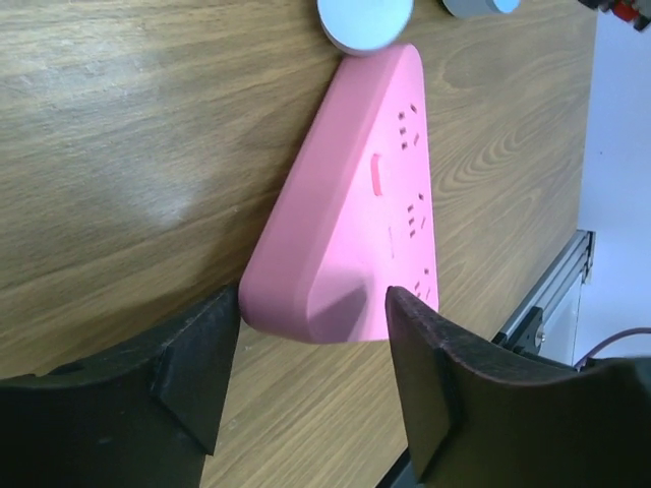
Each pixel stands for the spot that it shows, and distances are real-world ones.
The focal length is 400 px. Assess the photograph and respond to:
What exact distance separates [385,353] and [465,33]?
0.703ft

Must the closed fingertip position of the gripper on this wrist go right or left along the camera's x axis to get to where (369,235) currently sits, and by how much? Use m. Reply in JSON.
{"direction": "right", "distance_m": 0.022}

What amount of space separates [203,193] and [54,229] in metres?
0.048

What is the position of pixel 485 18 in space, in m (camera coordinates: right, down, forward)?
(0.109, -0.160, 0.273)

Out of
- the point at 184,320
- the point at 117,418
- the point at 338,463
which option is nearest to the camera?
the point at 117,418

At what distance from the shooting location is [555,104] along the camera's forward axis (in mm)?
413

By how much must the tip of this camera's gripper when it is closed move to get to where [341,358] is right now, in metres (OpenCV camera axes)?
(0.013, 0.045, 0.073)

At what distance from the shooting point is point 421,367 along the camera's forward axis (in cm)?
9.6

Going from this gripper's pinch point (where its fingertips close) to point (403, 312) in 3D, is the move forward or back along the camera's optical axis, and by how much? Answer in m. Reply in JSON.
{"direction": "back", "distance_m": 0.033}

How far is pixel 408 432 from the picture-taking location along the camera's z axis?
0.370 ft

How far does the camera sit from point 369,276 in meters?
0.155

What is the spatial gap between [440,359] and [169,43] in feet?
0.409

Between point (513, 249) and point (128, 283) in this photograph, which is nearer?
point (128, 283)

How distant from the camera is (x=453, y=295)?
0.314 m

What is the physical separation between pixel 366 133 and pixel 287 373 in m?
0.118

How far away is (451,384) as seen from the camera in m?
0.074

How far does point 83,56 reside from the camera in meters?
0.111

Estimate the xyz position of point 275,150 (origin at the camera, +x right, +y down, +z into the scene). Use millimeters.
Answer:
(-22, -41, 165)

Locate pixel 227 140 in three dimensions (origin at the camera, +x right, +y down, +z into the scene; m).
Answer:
(-0.038, -0.041, 0.148)

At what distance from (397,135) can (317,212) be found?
0.174 ft

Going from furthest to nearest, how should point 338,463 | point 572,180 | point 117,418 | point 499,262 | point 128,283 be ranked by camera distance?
point 572,180 → point 499,262 → point 338,463 → point 128,283 → point 117,418

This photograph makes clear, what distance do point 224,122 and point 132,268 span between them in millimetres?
61

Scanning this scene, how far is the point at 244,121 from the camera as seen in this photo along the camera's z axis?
152 millimetres

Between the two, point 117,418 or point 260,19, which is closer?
point 117,418

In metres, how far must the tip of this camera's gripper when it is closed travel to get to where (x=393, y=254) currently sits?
0.041

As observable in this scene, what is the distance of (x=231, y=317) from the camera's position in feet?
0.446

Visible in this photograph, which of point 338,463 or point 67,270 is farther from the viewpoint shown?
point 338,463
